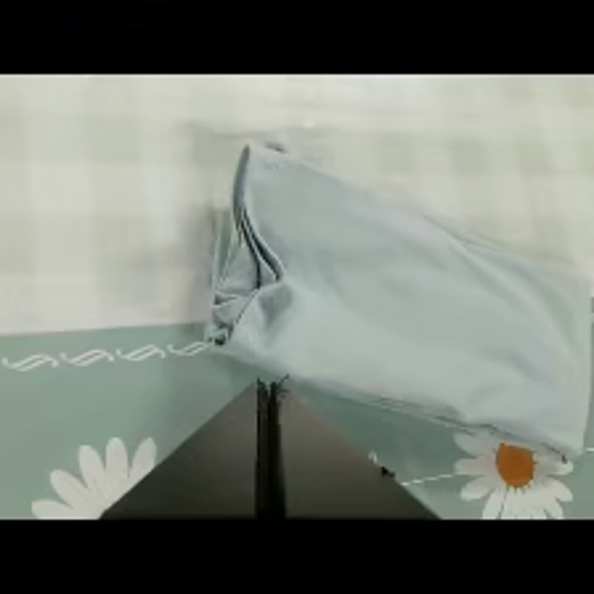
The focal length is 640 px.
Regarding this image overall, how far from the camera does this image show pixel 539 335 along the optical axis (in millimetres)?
555

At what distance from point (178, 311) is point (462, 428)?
0.793 ft

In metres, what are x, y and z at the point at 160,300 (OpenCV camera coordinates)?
(-0.080, -0.004, 0.436)

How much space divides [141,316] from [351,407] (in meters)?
0.17

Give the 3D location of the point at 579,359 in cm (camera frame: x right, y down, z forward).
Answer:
(26.6, 4.6, 55.9)

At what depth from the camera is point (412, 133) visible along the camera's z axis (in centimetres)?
55.0

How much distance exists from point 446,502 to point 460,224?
23.1 centimetres

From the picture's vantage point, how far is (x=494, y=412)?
0.52 meters

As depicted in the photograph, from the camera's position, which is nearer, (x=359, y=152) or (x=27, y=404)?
(x=27, y=404)

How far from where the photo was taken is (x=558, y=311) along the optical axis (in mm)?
566

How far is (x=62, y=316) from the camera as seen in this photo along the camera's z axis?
410 mm

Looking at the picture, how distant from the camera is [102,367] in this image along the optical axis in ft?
1.36

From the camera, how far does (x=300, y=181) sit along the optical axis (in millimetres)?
498

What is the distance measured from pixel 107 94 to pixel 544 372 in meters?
0.42

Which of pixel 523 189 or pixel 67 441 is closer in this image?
pixel 67 441

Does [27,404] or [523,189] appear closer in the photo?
[27,404]

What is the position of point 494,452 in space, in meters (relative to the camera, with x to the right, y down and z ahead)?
(0.174, 0.116, 0.510)

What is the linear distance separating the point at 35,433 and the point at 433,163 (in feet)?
1.26

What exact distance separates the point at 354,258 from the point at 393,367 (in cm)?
9.0

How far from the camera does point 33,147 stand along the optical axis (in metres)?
0.43

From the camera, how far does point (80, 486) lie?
0.39m
